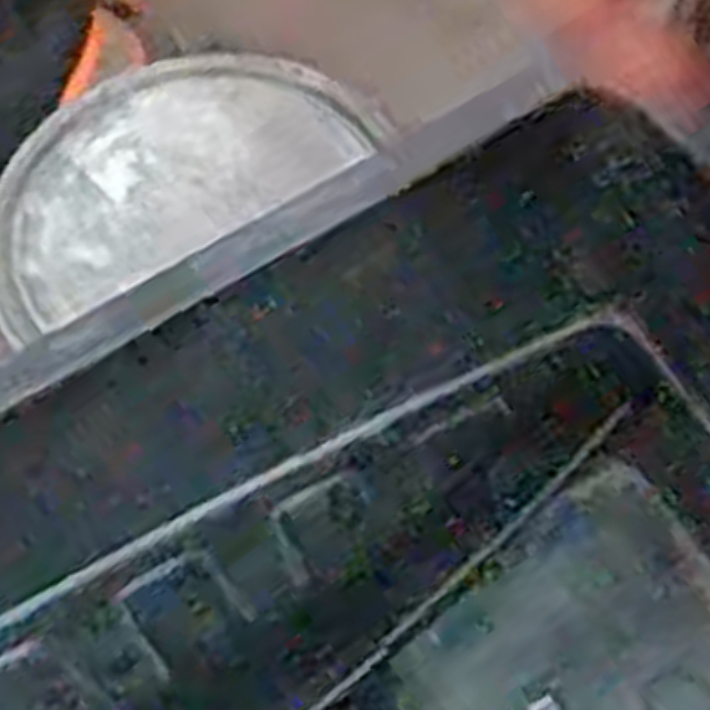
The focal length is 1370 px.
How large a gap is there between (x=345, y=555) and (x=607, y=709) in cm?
12.4

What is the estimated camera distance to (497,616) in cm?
58.4

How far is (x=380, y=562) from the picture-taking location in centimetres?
56.1

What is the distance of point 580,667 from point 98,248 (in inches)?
10.19

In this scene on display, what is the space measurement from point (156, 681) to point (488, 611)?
138mm

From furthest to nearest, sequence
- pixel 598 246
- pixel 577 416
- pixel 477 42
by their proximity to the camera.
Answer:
1. pixel 477 42
2. pixel 577 416
3. pixel 598 246

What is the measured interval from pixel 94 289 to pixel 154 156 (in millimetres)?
65

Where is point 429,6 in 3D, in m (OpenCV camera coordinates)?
(0.062, -0.294, 1.136)

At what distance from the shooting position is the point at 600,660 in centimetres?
57.4

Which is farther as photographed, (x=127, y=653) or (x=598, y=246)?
(x=127, y=653)

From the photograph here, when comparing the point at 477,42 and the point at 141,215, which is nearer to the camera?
the point at 141,215

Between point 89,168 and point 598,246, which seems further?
point 89,168

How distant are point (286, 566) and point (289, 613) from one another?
0.02m

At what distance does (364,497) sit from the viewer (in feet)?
1.83

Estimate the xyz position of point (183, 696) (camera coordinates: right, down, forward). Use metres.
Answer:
(-0.065, 0.130, 0.548)

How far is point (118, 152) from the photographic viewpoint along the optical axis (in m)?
0.55

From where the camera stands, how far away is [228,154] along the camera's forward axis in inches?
21.87

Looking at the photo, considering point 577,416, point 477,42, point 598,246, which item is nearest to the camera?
point 598,246

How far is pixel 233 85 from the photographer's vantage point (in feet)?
1.84

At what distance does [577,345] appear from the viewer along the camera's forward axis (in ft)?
1.73

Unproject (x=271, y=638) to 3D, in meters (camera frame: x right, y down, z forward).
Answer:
(-0.032, 0.111, 0.557)

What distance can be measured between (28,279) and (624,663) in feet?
0.93

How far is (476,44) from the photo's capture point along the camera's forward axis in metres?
1.13
